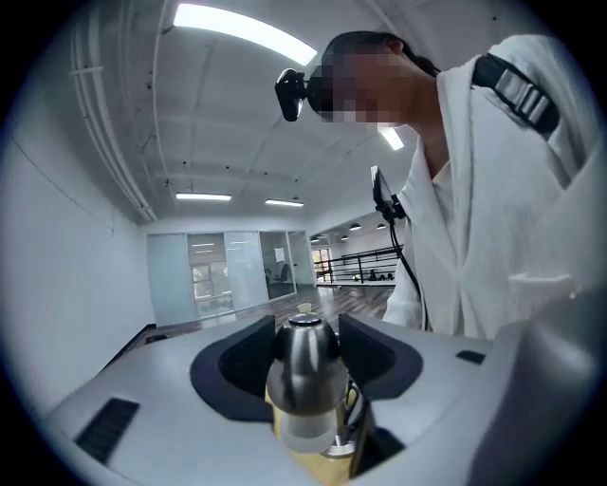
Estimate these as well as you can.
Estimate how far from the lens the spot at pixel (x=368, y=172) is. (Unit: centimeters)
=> Looks like 366.0 centimeters.
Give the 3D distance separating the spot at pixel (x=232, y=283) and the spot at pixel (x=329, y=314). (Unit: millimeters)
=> roughly 2957 millimeters
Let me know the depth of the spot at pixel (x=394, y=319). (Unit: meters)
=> Looks like 0.307 meters.
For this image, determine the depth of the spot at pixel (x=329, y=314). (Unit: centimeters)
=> Roughly 257.2 centimeters from the viewpoint.
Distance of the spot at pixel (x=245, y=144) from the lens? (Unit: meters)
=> I'd say 2.756 meters.
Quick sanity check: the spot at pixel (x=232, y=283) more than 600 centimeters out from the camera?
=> no
